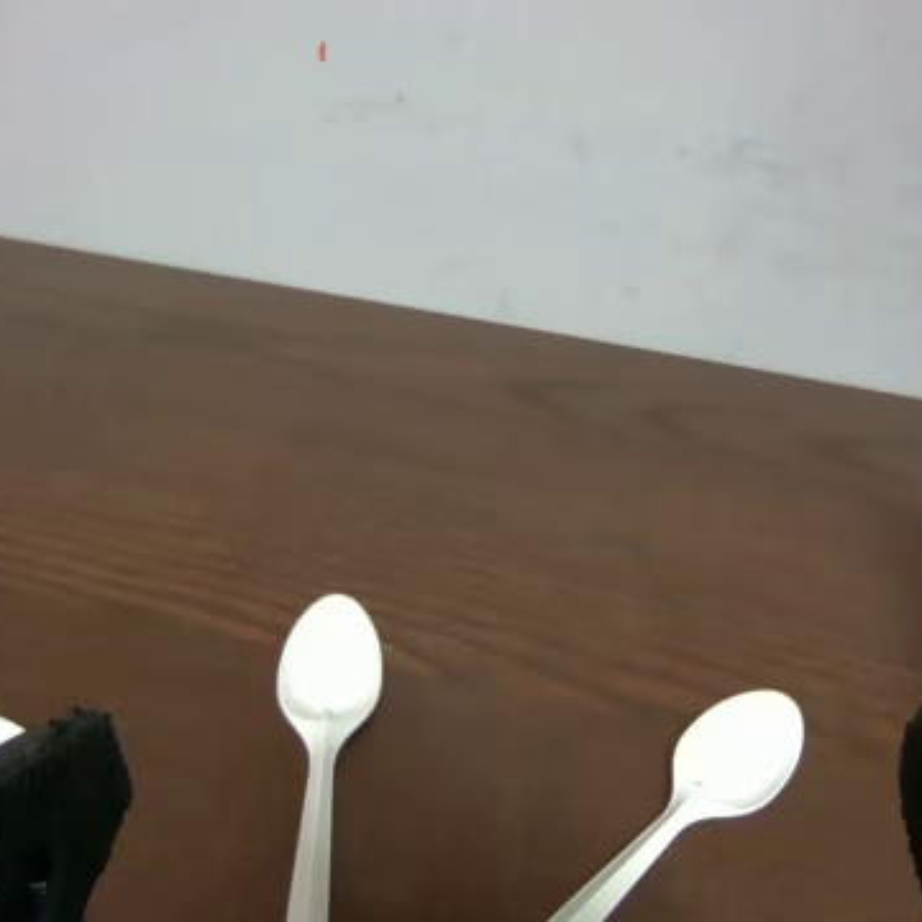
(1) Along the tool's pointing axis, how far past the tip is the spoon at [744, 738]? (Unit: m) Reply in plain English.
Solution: The approach depth from the fingertips to the spoon at [744, 738] is about 0.158 m.
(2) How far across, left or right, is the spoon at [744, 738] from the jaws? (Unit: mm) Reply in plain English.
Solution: The lateral move that lines the hand up with the spoon at [744, 738] is 88 mm right.
